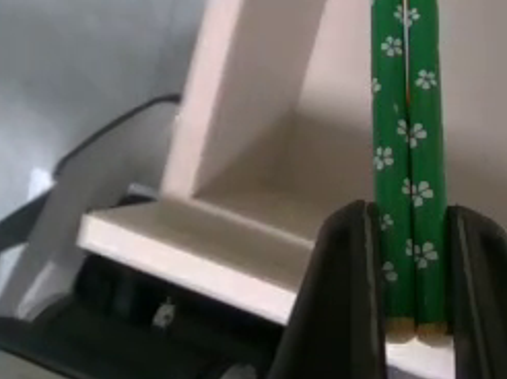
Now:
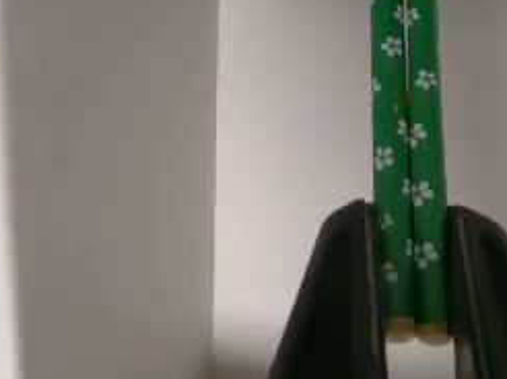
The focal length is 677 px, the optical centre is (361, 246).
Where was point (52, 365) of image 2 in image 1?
[250, 11]
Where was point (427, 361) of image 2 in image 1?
hidden
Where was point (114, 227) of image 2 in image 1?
out of view
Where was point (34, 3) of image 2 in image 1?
out of view
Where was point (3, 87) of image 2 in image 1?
out of view
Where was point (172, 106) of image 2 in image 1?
out of view
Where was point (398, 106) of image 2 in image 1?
on the gripper
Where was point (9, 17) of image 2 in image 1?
out of view
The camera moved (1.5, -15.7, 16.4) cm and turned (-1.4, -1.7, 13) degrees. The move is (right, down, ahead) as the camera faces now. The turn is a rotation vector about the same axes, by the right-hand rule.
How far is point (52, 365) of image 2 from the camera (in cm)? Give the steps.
Same point in image 1: (250, 11)
Lens distortion: small
Without the rotation = (250, 11) rotated by (1.4, 1.7, -13) degrees = (218, 23)
Parallax in y = 23 − 365 = -342 px
Pixels from centre = 23 − 246 = -223 px
Depth = (focal length × move down − pixels from centre × move ahead) ÷ parallax = (677 × (-15.7) − (-223) × 16.4) ÷ (-342) = (-10628.9 − (-3657.2)) ÷ (-342) = -6971.7 ÷ (-342) = 20.4 cm
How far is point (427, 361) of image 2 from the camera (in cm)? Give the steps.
Same point in image 1: hidden, so can't triangulate
Depth by eye ≈ 29.0 cm
